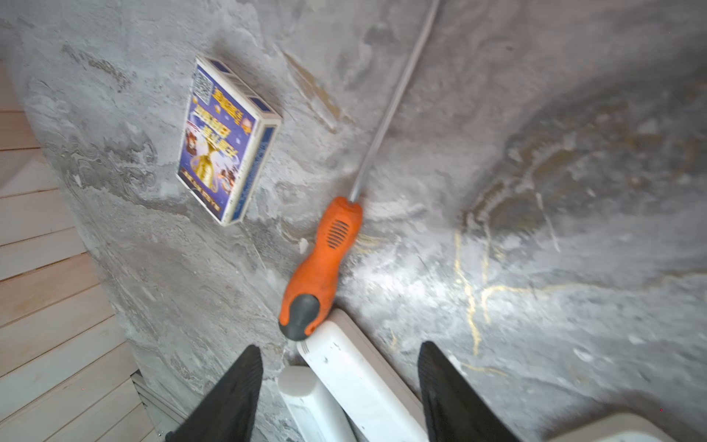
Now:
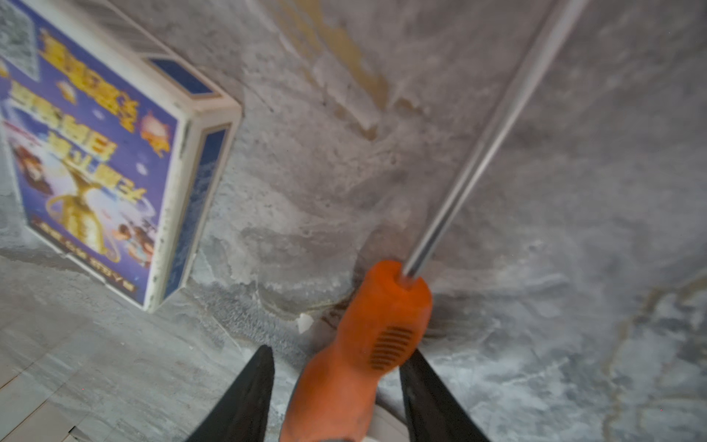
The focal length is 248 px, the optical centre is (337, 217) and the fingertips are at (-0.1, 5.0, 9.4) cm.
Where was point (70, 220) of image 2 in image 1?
[199, 168]
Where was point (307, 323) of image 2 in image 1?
[304, 245]
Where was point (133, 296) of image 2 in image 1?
[217, 214]
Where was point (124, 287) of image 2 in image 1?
[214, 209]
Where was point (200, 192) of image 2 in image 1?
[259, 157]
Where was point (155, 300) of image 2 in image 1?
[228, 217]
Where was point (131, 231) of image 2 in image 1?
[226, 173]
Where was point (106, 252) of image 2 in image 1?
[211, 186]
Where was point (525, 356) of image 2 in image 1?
[417, 262]
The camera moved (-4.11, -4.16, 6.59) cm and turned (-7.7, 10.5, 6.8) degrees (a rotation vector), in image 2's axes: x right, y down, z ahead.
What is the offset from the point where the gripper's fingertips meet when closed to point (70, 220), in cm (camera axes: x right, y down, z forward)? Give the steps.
Match in image 1: (199, 168)
Lens distortion: small
Without the rotation = (199, 168) rotated by (7.7, -10.5, -6.8) degrees = (117, 146)
Disparity in y = 146 - 220 = -74 px
Pixels from centre = 146 - 217 = -71 px
Depth = (focal length * move down - pixels from centre * move ahead) / disparity = (248 * (-4.16) - (-71) * 6.59) / (-74) = (-1031.68 - (-467.89)) / (-74) = -563.79 / (-74) = 7.6 cm
Right of the camera = (x - centre x) * depth / focal length = (70 - 337) * 7.6 / 248 = -8.2 cm
Down from the camera = (y - centre y) * depth / focal length = (220 - 217) * 7.6 / 248 = 0.1 cm
Offset = (right, down, depth) - fingertips = (-8.2, 0.1, 7.6) - (-0.1, 5.0, 9.4) = (-8.1, -4.9, -1.8) cm
If I closed now, would that point be between the fingertips? no
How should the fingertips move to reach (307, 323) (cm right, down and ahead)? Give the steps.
Match in image 1: (304, 245)
Lens distortion: small
Without the rotation = (304, 245) rotated by (7.7, -10.5, -6.8) degrees = (258, 219)
Disparity in y = 219 - 323 = -104 px
Pixels from centre = 219 - 217 = 2 px
Depth = (focal length * move down - pixels from centre * move ahead) / disparity = (248 * (-4.16) - 2 * 6.59) / (-104) = (-1031.68 - 13.18) / (-104) = -1044.86 / (-104) = 10.0 cm
Right of the camera ≈ -1.2 cm
Down from the camera ≈ 4.0 cm
Offset = (right, down, depth) - fingertips = (-1.2, 4.0, 10.0) - (-0.1, 5.0, 9.4) = (-1.1, -1.0, 0.6) cm
If I closed now, would that point be between the fingertips? maybe
